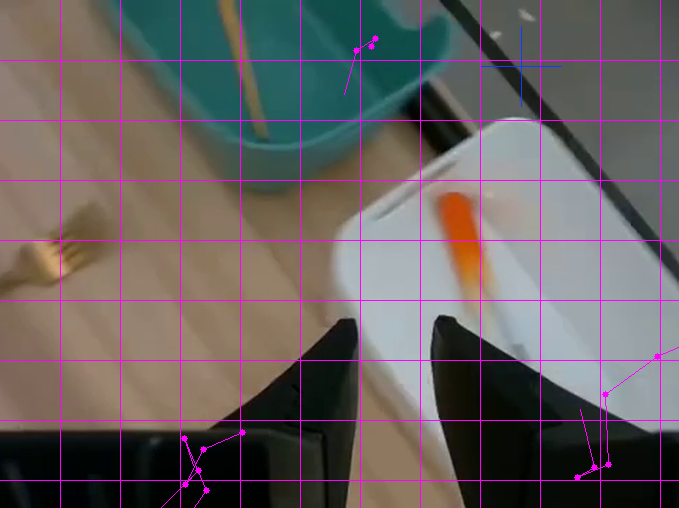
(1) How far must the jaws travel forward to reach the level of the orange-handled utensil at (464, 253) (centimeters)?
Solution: 17.0 centimetres
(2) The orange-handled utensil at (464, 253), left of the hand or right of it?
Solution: Right
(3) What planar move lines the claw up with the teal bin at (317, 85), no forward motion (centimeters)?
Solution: Left: 3.6 centimetres, up: 5.6 centimetres
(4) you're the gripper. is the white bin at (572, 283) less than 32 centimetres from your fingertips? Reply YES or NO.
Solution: YES
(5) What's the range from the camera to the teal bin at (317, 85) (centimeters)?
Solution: 29.7 centimetres
